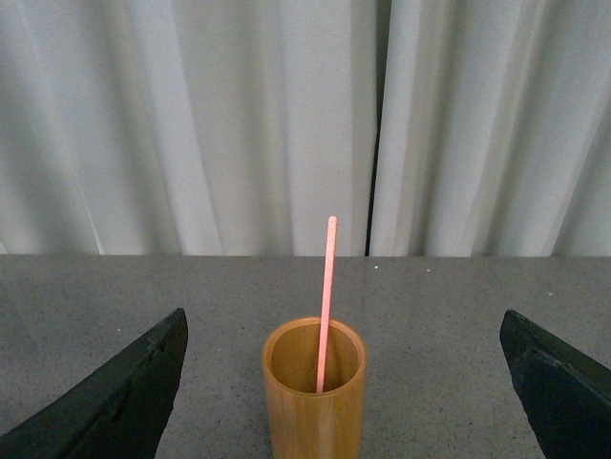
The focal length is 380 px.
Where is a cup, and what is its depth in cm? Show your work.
Position in the image: (312, 425)
Endpoints: (265, 388), (364, 388)
Span in the image = 364 − 265 = 99 px
Real span ≈ 7.2 cm
Depth = focal length × real span / span in the image = 380 × 7.2 / 99 = 27.6 cm
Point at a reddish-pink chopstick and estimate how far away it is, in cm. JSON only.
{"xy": [331, 229], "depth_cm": 30.9}
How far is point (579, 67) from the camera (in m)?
0.496
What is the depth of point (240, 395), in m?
0.410
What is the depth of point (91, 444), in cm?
6.2
